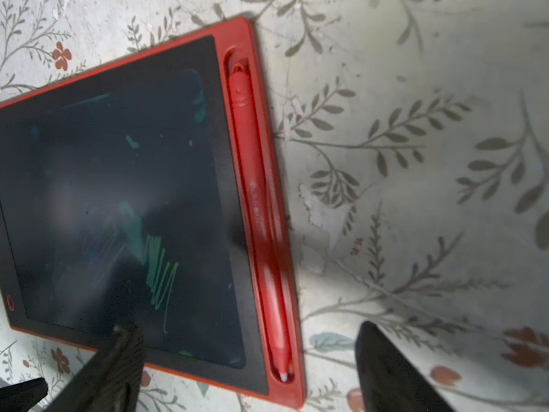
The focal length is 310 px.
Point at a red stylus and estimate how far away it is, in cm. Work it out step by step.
Position in the image: (239, 79)
Edges: (236, 62), (283, 381)
Size in pixels = √((283 - 236)² + (381 - 62)²) = 322 px
Real size ≈ 11.8 cm
Depth = focal length · real size / size in pixels = 310 · 11.8 / 322 = 11.4 cm
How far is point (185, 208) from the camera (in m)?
0.13
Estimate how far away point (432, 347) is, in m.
0.10
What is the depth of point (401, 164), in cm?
9.6
